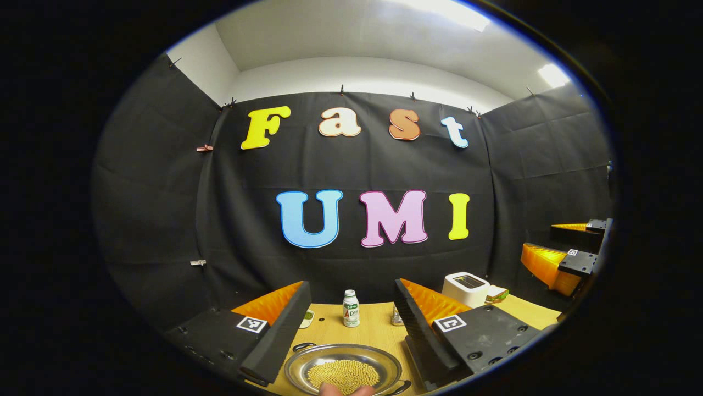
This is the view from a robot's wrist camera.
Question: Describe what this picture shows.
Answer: A fisheye view shows a gripper with black and orange jaws over a wooden table holding a metal dish of small yellowish grains, a bottle and a white appliance, in front of black curtains with colourful letters spelling "Fast UMI".

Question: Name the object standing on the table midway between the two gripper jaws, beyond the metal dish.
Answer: A small white bottle

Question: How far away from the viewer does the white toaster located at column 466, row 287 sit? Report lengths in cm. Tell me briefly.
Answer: I'd say 47.3 cm.

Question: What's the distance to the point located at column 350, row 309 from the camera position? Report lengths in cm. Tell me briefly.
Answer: Its depth is about 53.1 cm.

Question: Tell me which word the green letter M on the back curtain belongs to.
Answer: The letter M is pinkish-purple, not green, and it belongs to the word "UMI".

